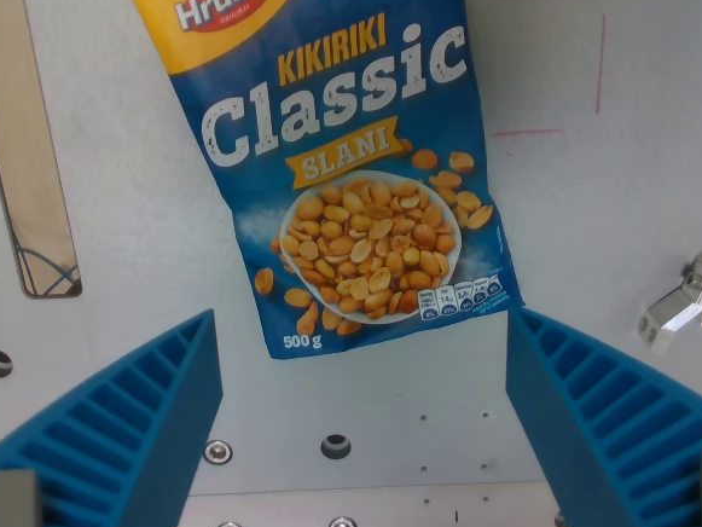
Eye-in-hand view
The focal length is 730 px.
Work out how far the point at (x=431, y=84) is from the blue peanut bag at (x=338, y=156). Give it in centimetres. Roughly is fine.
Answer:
4 centimetres or so.
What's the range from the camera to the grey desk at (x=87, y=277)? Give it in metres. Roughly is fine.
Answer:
Around 0.32 metres.
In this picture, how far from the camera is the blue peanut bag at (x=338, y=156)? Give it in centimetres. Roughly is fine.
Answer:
About 28 centimetres from the camera.
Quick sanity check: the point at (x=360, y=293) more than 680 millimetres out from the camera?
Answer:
No.
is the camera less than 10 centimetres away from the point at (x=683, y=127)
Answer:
No.
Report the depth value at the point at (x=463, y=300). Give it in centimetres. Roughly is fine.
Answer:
The point at (x=463, y=300) sits about 31 centimetres away.
